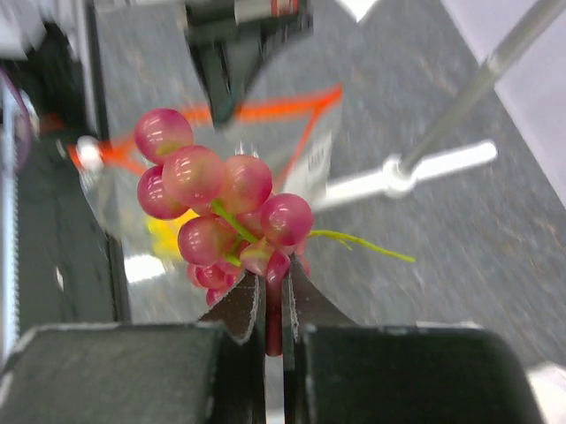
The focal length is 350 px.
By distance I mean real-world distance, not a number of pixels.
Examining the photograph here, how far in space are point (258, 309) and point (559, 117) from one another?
70.4 cm

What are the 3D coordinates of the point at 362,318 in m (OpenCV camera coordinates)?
(0.111, 0.146, 0.476)

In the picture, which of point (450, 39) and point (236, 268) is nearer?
point (236, 268)

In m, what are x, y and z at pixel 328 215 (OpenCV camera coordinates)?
(0.072, 0.003, 0.528)

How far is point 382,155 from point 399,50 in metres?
0.249

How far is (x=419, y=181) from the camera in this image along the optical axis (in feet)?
1.859

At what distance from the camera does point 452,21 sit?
0.721 meters

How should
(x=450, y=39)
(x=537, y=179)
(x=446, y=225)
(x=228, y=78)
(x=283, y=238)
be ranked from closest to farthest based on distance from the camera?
1. (x=283, y=238)
2. (x=228, y=78)
3. (x=446, y=225)
4. (x=537, y=179)
5. (x=450, y=39)

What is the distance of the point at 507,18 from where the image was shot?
0.628m

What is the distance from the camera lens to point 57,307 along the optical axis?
44.0 centimetres

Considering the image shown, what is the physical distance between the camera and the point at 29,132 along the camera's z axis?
0.527m

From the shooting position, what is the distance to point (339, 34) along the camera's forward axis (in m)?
0.673

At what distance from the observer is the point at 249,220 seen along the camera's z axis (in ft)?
0.429

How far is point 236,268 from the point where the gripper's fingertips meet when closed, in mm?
18

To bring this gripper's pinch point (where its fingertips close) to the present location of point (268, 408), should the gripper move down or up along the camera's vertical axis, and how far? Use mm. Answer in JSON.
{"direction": "down", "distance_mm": 19}

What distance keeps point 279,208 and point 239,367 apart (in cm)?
8.1

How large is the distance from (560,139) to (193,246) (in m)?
0.687

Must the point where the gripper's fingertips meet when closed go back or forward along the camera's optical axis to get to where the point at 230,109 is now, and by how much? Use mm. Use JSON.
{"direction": "forward", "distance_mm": 165}

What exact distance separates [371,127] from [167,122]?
53.1 cm

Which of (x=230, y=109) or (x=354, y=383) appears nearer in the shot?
(x=354, y=383)

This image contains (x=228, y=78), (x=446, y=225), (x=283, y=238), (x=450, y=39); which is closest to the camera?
(x=283, y=238)

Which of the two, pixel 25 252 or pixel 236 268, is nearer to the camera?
pixel 236 268

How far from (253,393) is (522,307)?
58.3 cm

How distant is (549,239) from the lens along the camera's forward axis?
55.2cm

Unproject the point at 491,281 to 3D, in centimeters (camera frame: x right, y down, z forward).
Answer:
(31.6, 10.3, 51.5)

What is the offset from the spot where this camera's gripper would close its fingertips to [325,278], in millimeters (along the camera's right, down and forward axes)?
(65, 73, 342)

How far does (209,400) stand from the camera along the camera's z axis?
0.103 ft
